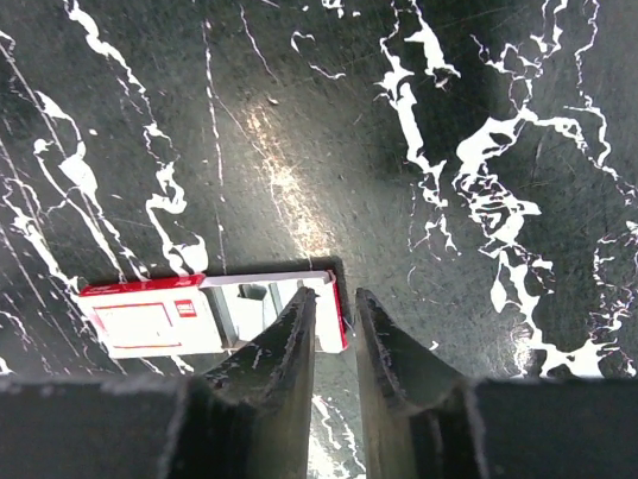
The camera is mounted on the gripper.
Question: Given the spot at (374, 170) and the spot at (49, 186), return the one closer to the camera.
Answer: Of the two, the spot at (374, 170) and the spot at (49, 186), the one nearest the camera is the spot at (374, 170).

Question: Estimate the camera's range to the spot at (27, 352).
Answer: From where the picture was taken, the spot at (27, 352) is about 27.9 centimeters away.

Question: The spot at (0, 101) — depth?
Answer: The camera sees the spot at (0, 101) at a depth of 20.3 centimeters.

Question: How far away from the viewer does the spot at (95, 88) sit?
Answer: The distance between the camera and the spot at (95, 88) comes out to 19.1 centimeters.

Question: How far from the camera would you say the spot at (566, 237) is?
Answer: In this image, the depth of the spot at (566, 237) is roughly 17.9 centimeters.

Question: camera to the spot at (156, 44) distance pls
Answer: The distance from the camera to the spot at (156, 44) is 17.7 centimeters.

